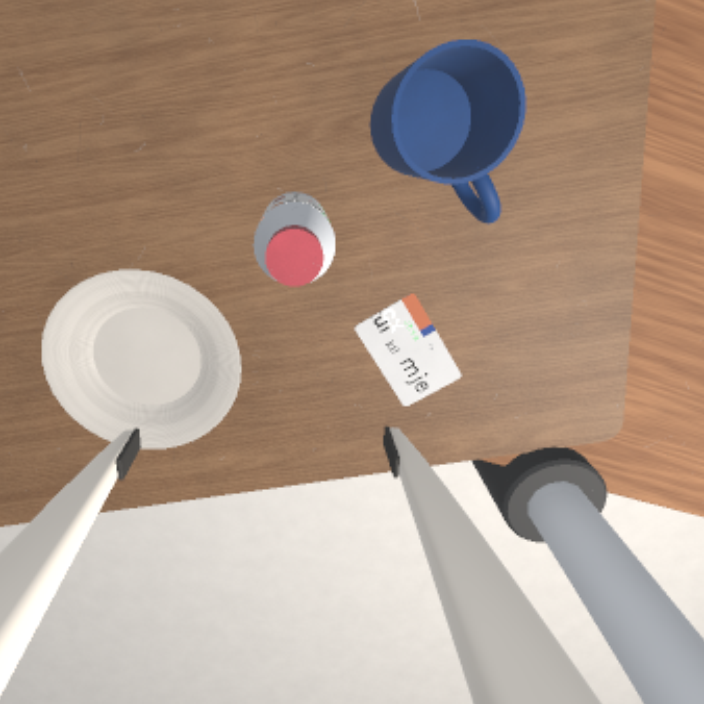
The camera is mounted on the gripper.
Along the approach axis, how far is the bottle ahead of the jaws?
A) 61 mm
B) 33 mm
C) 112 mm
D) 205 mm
C) 112 mm
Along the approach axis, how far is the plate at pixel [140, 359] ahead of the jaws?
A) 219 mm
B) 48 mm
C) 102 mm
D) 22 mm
A) 219 mm
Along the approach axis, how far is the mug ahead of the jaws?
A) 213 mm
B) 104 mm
A) 213 mm
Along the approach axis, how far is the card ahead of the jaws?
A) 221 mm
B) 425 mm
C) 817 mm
A) 221 mm
